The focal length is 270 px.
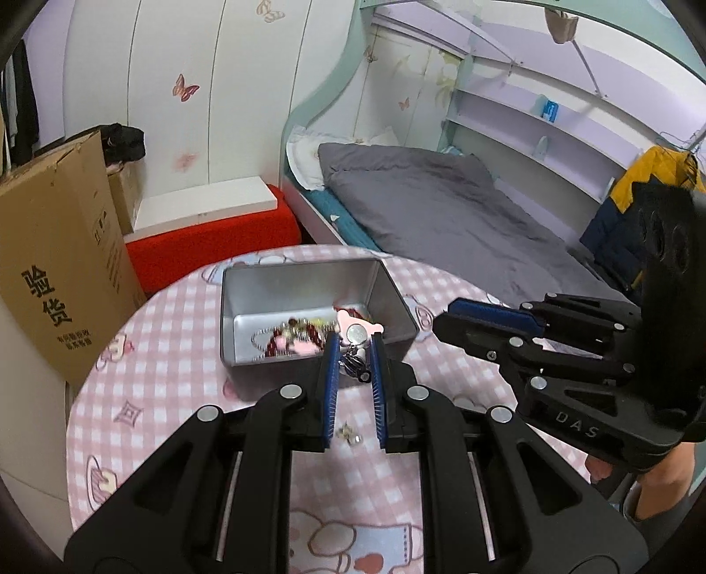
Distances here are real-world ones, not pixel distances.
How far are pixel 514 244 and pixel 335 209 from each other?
0.70 metres

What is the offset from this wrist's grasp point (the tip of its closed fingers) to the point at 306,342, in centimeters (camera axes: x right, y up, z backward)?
(-4.1, -2.4, -9.2)

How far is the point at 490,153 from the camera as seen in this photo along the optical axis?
4.876 ft

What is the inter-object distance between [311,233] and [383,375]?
3.515 ft

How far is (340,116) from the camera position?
49.99 inches

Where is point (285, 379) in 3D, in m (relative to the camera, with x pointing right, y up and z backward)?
(-0.049, -0.076, -0.179)

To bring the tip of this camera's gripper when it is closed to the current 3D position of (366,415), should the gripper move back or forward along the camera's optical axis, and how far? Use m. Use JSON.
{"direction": "forward", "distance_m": 0.071}

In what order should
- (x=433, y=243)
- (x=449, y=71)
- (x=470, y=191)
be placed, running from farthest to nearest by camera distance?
1. (x=449, y=71)
2. (x=470, y=191)
3. (x=433, y=243)

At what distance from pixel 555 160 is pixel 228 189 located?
66.11 inches

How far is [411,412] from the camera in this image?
72mm

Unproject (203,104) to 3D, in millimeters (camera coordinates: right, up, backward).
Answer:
(-657, 725, -884)

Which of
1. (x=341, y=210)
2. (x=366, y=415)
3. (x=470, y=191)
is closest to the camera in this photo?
(x=366, y=415)

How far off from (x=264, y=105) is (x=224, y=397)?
4.133 ft

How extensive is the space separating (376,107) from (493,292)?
1.19 m

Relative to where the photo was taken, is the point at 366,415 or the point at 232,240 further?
the point at 232,240

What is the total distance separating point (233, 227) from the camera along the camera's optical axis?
994mm

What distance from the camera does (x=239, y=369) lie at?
6.06 inches

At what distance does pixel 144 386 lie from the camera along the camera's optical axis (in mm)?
169

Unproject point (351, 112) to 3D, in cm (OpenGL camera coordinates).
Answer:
(-2.3, 84.8, -128.1)

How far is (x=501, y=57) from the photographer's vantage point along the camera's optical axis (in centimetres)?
112.7

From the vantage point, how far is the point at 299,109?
1.13 meters

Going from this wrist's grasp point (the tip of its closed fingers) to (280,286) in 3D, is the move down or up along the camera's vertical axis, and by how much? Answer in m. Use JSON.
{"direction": "up", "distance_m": 0.022}

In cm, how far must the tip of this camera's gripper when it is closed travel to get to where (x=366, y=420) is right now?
10.9

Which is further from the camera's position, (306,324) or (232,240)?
(232,240)

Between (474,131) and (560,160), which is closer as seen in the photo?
(560,160)

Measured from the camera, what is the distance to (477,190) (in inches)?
48.90

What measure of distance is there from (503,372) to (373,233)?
0.80 meters
